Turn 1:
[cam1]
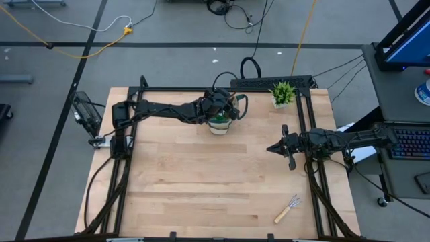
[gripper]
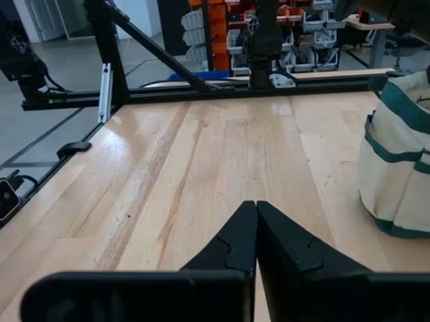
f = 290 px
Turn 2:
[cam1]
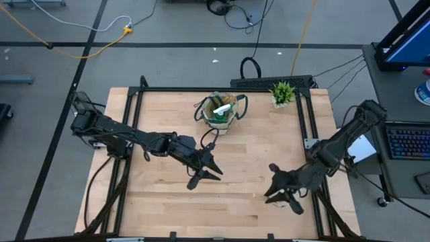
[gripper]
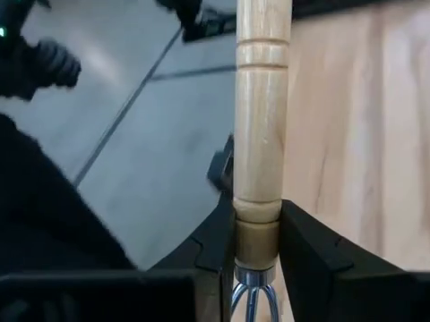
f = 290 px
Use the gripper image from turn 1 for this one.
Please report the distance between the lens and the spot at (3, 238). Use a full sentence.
The depth at the spot at (3, 238) is 37.4 cm.

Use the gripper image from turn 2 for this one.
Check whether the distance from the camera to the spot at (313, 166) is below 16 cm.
No.

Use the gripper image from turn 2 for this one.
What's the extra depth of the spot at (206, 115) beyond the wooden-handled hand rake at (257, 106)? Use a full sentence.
The additional distance from the camera to the spot at (206, 115), beyond the wooden-handled hand rake at (257, 106), is 186.0 cm.

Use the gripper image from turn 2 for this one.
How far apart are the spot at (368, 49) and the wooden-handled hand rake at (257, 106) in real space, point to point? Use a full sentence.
A straight line from the spot at (368, 49) to the wooden-handled hand rake at (257, 106) would be 48.8 cm long.

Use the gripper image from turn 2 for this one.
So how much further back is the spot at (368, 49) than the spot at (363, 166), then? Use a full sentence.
Relative to the spot at (363, 166), the spot at (368, 49) is further back by 12.0 cm.

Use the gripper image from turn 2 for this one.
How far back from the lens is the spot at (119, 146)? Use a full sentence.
The spot at (119, 146) is at a depth of 212.5 cm.

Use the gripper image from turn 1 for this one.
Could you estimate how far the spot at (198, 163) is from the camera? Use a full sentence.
The range from the camera to the spot at (198, 163) is 48.2 cm.

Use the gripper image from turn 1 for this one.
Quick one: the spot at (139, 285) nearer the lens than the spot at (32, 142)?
Yes.

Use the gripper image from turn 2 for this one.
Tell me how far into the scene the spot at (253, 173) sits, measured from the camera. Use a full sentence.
In camera coordinates, the spot at (253, 173) has a depth of 9.6 cm.

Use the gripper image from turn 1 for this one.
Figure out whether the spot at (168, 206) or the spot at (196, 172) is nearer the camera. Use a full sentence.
The nearer to the camera, of the spot at (196, 172) and the spot at (168, 206), is the spot at (168, 206).

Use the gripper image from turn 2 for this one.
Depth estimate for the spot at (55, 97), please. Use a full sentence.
From where the picture was taken, the spot at (55, 97) is about 315.3 cm away.

